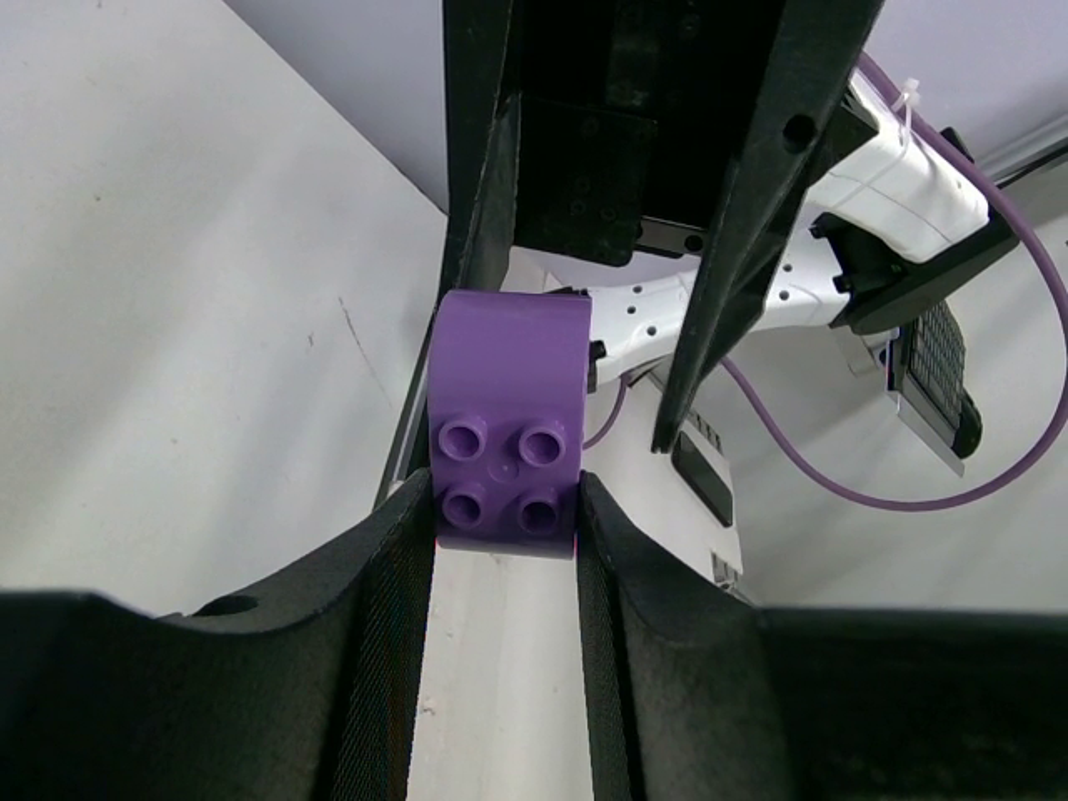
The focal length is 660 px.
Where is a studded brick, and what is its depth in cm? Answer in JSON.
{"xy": [509, 424], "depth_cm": 13.1}
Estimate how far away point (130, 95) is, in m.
0.451
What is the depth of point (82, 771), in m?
0.036
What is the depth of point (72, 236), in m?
0.378
